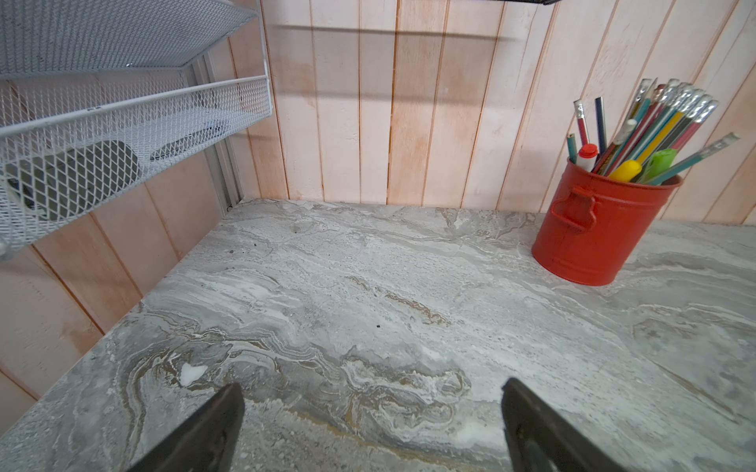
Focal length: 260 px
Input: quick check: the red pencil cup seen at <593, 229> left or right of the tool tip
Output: right
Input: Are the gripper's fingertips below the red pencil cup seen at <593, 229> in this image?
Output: yes
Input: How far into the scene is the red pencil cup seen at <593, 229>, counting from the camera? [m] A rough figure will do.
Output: 0.27m
